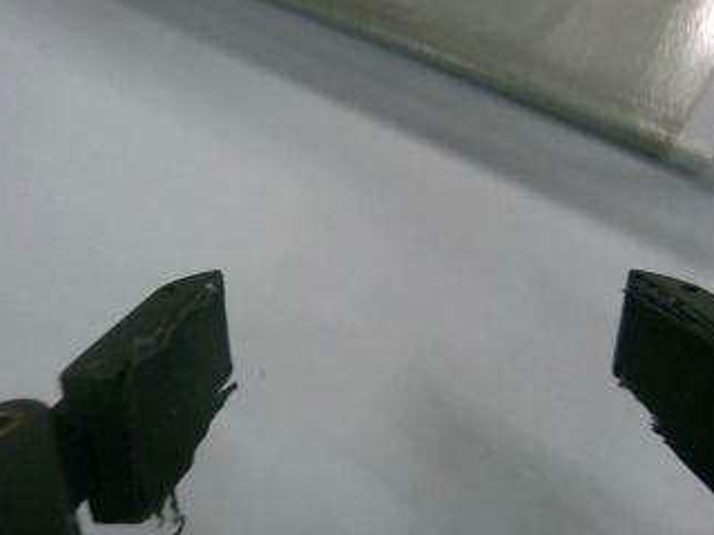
* **proximity winner the point at <558, 25> vs the point at <674, 324>:** the point at <674, 324>
* **closer to camera (the point at <478, 433> vs the point at <599, 32>):** the point at <478, 433>
* **relative depth the point at <371, 386> wrt the point at <661, 404>:** 7.2 cm
* **range to the point at <563, 310>:** 16.1 cm
* **Euclidean distance the point at <674, 324> to the point at <563, 310>:** 8.8 cm
* **the point at <478, 433>–the point at <599, 32> distance:** 21.2 cm
